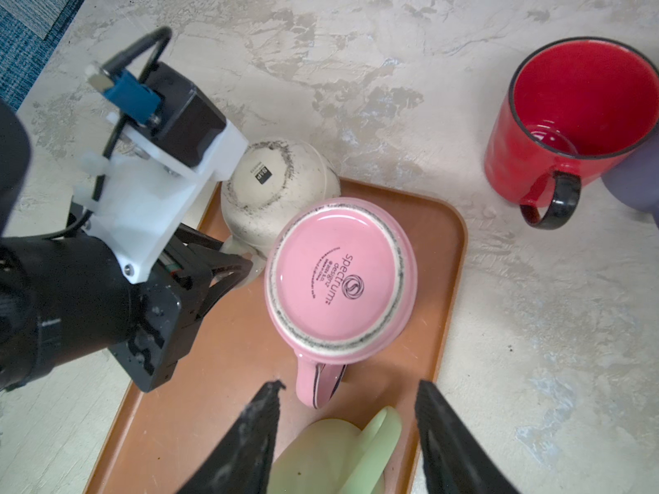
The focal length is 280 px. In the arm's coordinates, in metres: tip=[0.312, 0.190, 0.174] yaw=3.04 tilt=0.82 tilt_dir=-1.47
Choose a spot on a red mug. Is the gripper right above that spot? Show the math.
Red mug: pixel (573, 124)
Going straight down, the gripper lands at: (383, 367)
Offset right in the image ≈ 0.175 m
Offset up in the image ≈ 0.186 m
Image right, in the arm's axes = (cos(yaw), sin(yaw)) = (cos(3.04), sin(3.04)) = (-0.995, 0.101)
Image up, in the arm's axes = (-sin(yaw), cos(yaw)) = (-0.101, -0.995)
Move = offset right · image right + offset up · image up = 0.175 · (-0.995, 0.101) + 0.186 · (-0.101, -0.995) = (-0.193, -0.167) m
Target = tip + move = (0.312, 0.190) + (-0.193, -0.167) = (0.119, 0.023) m
Distance to move = √((-0.193)² + (-0.167)²) = 0.255 m
Lined up (within 0.02 m)? 0.255 ≥ 0.02, so no
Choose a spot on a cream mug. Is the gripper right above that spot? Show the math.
Cream mug: pixel (279, 179)
Going straight down, the gripper lands at: (383, 367)
Offset right in the image ≈ -0.061 m
Offset up in the image ≈ 0.123 m
Image right, in the arm's axes = (cos(yaw), sin(yaw)) = (cos(3.04), sin(3.04)) = (-0.995, 0.101)
Image up, in the arm's axes = (-sin(yaw), cos(yaw)) = (-0.101, -0.995)
Move = offset right · image right + offset up · image up = -0.061 · (-0.995, 0.101) + 0.123 · (-0.101, -0.995) = (0.048, -0.129) m
Target = tip + move = (0.312, 0.190) + (0.048, -0.129) = (0.360, 0.061) m
Distance to move = √(0.048² + (-0.129)²) = 0.138 m
Lined up (within 0.02 m)? 0.138 ≥ 0.02, so no
